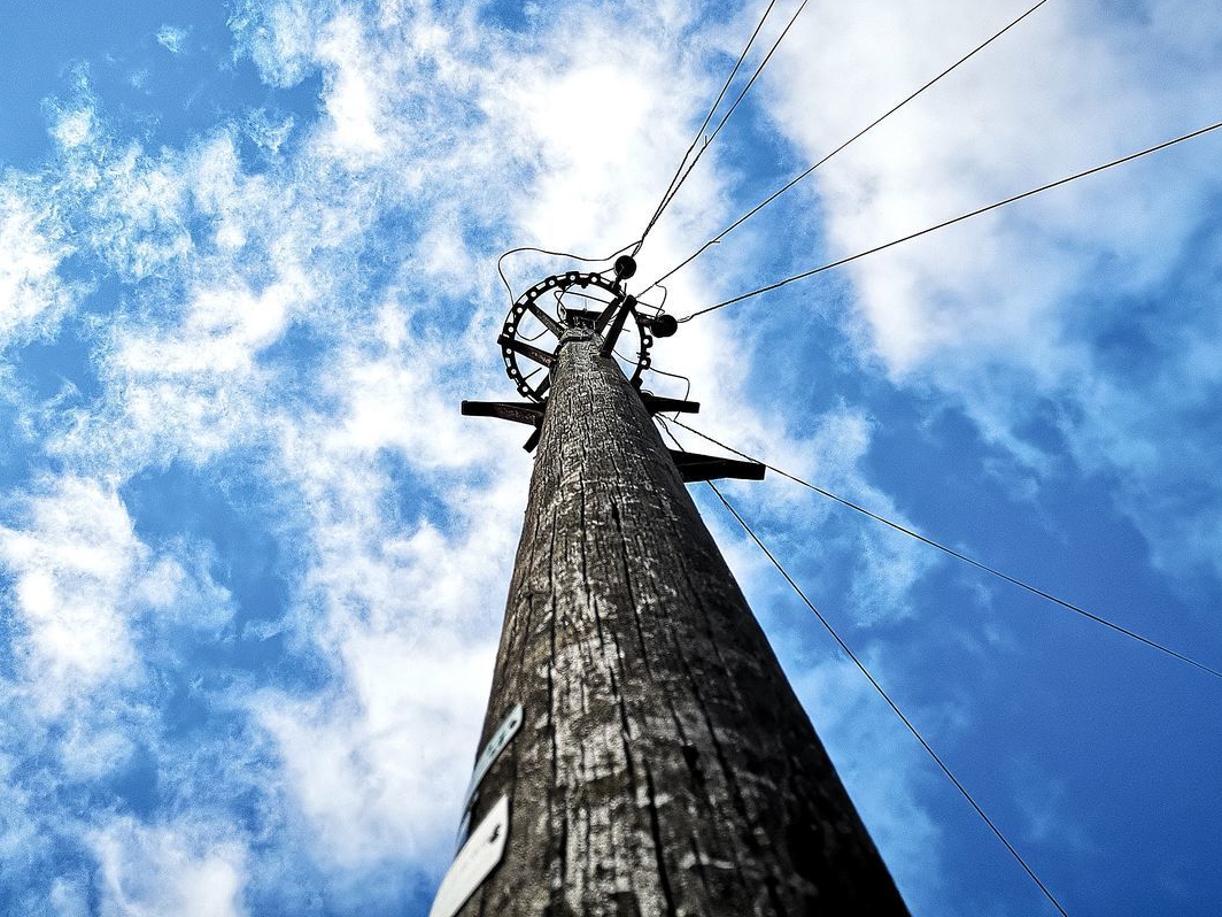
The range from the camera to the metal bracket @ (714, 467) is 1.9 metres.
The distance of the small metal plate @ (495, 748) from the metal bracket @ (714, 467) is about 1.3 metres.
